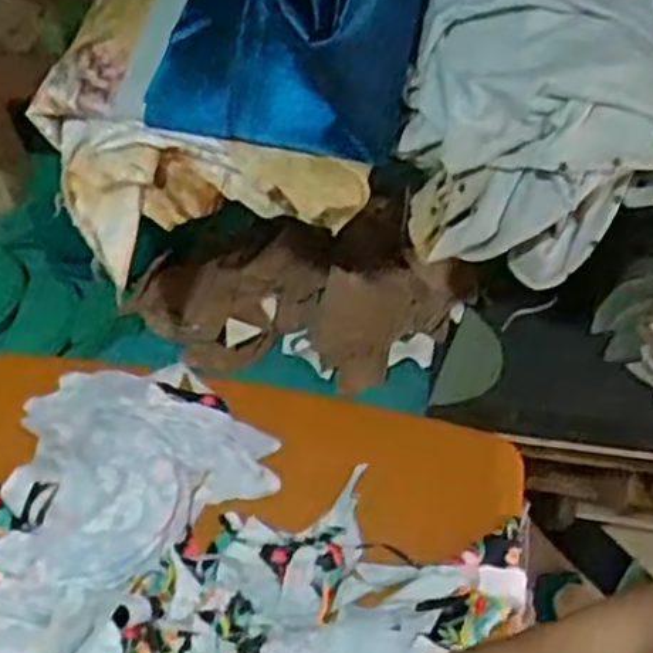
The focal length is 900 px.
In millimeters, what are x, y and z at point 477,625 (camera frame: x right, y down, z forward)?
(99, 196, 586)

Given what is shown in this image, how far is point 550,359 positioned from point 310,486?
0.808ft

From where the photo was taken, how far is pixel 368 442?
2.380 ft

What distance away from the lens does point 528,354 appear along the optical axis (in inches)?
32.06

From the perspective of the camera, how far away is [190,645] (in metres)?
0.592

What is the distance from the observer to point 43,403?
742mm

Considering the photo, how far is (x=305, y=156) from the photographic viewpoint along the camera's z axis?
63.4 centimetres

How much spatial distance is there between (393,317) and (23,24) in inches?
18.21

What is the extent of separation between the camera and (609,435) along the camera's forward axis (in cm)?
78.0

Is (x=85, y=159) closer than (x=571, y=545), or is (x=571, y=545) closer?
(x=85, y=159)

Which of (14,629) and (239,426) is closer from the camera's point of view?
(14,629)

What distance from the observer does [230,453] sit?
69.4cm

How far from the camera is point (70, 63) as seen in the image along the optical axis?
656 mm

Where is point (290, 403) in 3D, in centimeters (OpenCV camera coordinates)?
(-2.9, 6.3, 73.0)

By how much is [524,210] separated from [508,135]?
52mm

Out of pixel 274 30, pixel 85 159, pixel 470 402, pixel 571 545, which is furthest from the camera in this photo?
pixel 571 545

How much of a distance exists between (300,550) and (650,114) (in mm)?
372

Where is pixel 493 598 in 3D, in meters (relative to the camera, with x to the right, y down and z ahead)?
(0.111, 0.181, 0.593)

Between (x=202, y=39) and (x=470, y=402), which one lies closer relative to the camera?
(x=202, y=39)

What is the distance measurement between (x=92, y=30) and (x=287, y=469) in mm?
370

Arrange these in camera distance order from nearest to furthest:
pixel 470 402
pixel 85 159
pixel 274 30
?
1. pixel 274 30
2. pixel 85 159
3. pixel 470 402

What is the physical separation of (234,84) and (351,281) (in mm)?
293

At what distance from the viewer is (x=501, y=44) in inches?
23.27
